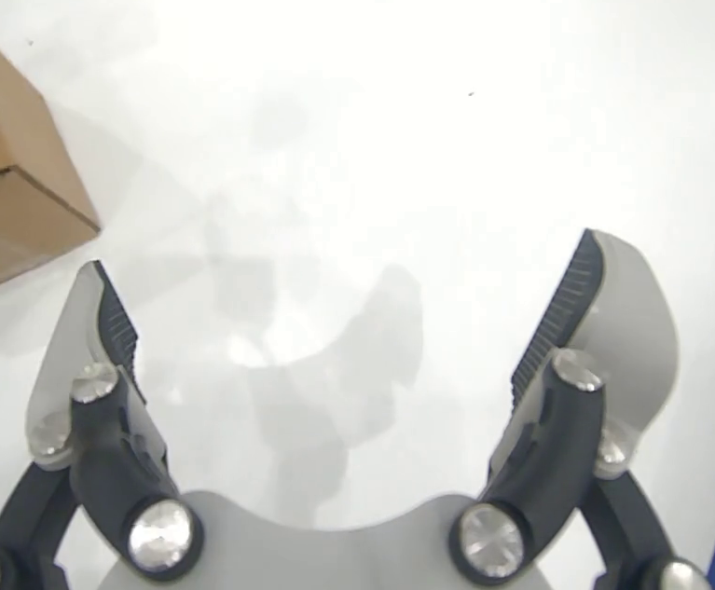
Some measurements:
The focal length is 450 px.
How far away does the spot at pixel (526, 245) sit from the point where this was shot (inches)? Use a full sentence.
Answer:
From the lens, the spot at pixel (526, 245) is about 9.7in away.
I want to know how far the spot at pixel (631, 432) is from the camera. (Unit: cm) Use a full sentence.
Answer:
Along the camera's viewing axis, the spot at pixel (631, 432) is 8.1cm out.
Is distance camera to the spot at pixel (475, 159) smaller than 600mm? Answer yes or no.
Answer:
yes
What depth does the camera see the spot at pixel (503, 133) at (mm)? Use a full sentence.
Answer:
Along the camera's viewing axis, the spot at pixel (503, 133) is 250mm out.
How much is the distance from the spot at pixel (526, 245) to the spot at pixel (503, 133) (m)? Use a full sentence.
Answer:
Taking depth into account, the spot at pixel (526, 245) and the spot at pixel (503, 133) are 0.065m apart.
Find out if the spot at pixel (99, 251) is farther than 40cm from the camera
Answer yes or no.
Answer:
no
